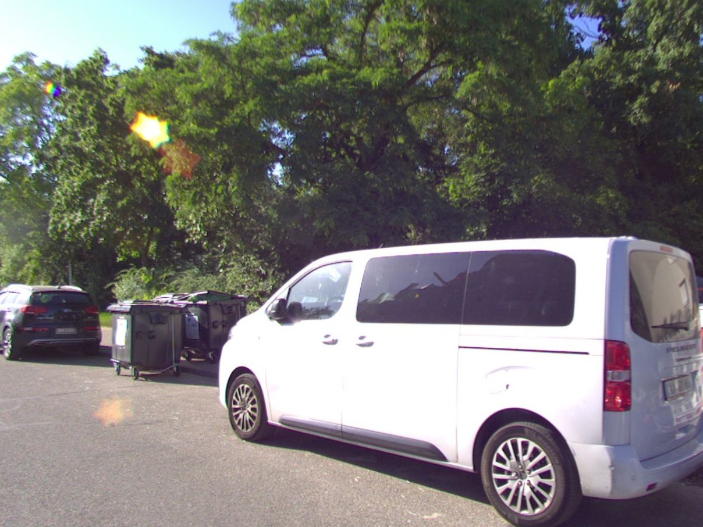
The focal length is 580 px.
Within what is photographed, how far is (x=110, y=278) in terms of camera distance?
2763 centimetres

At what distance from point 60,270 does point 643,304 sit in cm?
3235

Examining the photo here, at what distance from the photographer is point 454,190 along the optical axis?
23746mm

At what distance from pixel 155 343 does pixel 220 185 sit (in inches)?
157

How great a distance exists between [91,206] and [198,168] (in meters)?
9.08

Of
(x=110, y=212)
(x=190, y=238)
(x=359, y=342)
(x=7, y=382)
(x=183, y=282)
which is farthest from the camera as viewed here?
(x=110, y=212)

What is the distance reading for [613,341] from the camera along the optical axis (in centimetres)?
328

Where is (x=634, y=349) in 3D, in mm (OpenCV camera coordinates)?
(1662, 492, 3254)

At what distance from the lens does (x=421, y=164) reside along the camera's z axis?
1328 cm

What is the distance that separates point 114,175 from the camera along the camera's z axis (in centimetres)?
1963

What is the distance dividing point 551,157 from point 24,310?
1461cm

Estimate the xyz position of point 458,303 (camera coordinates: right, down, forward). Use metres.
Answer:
(0.77, 0.28, 4.12)

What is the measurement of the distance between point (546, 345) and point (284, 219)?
10.0 meters

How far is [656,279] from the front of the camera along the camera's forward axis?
348 centimetres

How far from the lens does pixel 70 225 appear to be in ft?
68.2

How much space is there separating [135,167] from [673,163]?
65.1ft

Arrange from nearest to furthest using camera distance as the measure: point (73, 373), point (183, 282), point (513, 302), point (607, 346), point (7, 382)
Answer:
point (607, 346)
point (513, 302)
point (7, 382)
point (73, 373)
point (183, 282)

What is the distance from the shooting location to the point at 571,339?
11.2 ft

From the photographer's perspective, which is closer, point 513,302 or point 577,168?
point 513,302

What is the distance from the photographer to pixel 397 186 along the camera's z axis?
43.6ft

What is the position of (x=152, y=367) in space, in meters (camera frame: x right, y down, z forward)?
(-3.46, 1.80, 10.58)

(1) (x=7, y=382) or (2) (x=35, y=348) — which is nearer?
(1) (x=7, y=382)

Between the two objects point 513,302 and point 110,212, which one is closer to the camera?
point 513,302
